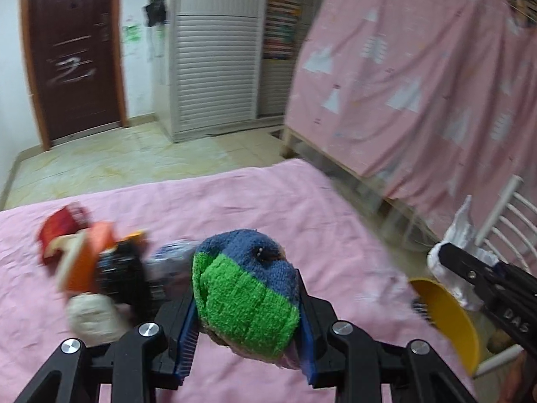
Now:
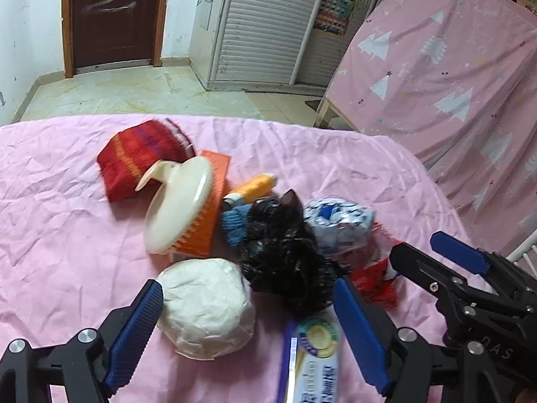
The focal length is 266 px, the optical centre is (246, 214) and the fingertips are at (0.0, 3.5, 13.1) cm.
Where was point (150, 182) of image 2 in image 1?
[57, 251]
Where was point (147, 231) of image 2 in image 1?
[55, 283]
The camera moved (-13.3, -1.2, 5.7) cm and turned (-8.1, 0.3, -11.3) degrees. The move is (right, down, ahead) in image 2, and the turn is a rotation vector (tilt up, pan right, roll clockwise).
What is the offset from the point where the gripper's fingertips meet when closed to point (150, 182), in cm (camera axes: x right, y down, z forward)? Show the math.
In image 1: (57, 251)
Lens distortion: too large to triangulate
Depth ≈ 18.9 cm
Right of the camera ≈ -7.2 cm
Down from the camera ≈ -2.4 cm
From the fingertips = (right, down, depth) − fingertips = (-7.2, -2.4, 18.9) − (0.0, 3.5, 13.1) = (-7.2, -5.9, 5.8) cm
Between the fingers? no
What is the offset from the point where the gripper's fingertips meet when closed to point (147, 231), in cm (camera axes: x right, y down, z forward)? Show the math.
In image 1: (55, 283)
Lens distortion: too large to triangulate
Depth ≈ 15.6 cm
Right of the camera ≈ -6.1 cm
Down from the camera ≈ 1.0 cm
From the fingertips = (right, down, depth) − fingertips = (-6.1, 1.0, 15.6) − (0.0, 3.5, 13.1) = (-6.1, -2.5, 2.5) cm
Between the fingers? no
